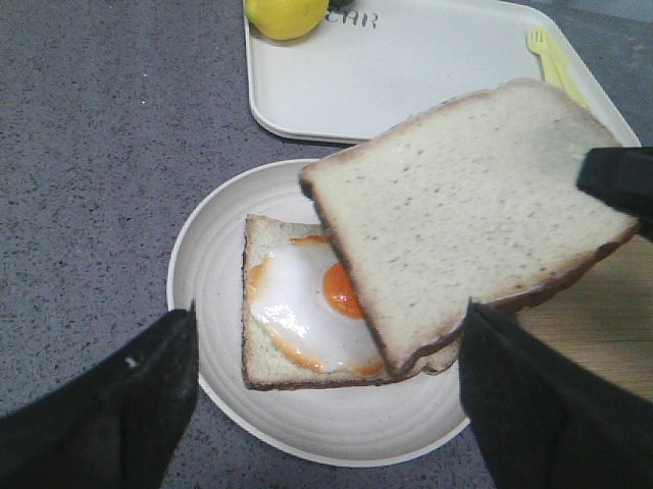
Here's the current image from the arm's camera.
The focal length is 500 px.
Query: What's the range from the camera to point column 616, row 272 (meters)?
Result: 0.370 m.
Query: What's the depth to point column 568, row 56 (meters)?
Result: 0.577 m.
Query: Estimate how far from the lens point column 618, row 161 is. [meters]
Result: 0.226 m.
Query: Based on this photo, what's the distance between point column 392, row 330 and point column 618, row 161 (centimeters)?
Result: 12.9 cm.
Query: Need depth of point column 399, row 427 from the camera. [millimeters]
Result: 271 mm.
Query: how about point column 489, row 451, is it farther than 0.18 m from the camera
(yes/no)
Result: No.
